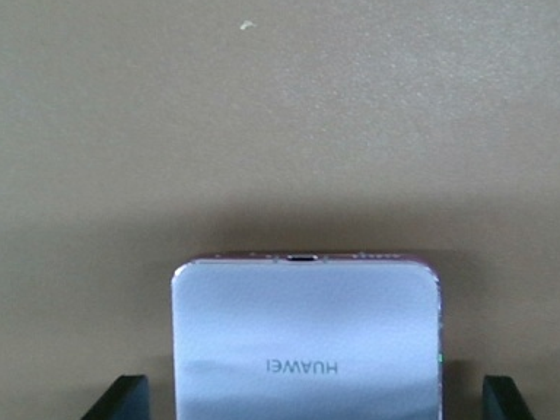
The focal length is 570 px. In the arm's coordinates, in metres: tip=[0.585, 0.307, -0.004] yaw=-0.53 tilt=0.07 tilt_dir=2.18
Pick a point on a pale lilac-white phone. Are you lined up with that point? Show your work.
Pale lilac-white phone: pixel (306, 390)
Going straight down, the gripper lands at: (316, 389)
Gap right in the picture ≈ -0.001 m
Gap up in the picture ≈ 0.004 m
Picture right, in the arm's axes = (cos(yaw), sin(yaw)) = (cos(-0.53), sin(-0.53)) = (0.863, -0.506)
Picture up, in the arm's axes = (-sin(yaw), cos(yaw)) = (0.506, 0.863)
Move = gap right * picture right + gap up * picture up = -0.001 * (0.863, -0.506) + 0.004 * (0.506, 0.863) = (0.001, 0.004) m
Goal = tip + move = (0.585, 0.307) + (0.001, 0.004) = (0.586, 0.311) m
Length of the move = sqrt(0.001^2 + 0.004^2) = 0.004 m
Lined up (within 0.02 m)? 0.004 < 0.02, so yes
